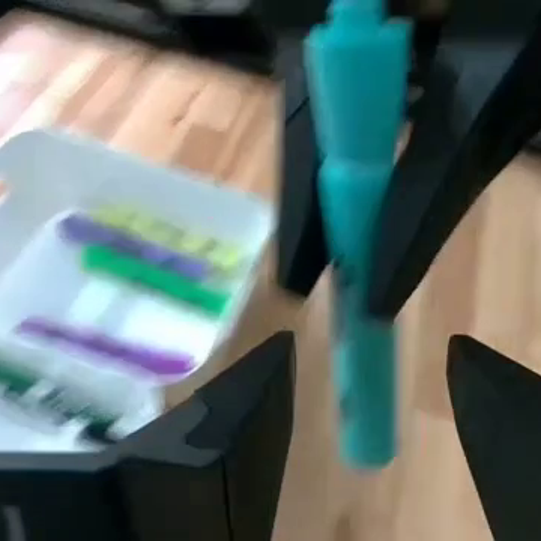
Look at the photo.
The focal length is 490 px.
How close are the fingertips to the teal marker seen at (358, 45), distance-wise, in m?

0.064 m.

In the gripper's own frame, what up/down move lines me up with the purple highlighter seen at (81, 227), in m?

0.038 m down.

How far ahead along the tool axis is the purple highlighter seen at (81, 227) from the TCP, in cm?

26.4 cm.

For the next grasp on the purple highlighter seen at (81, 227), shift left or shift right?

Left.

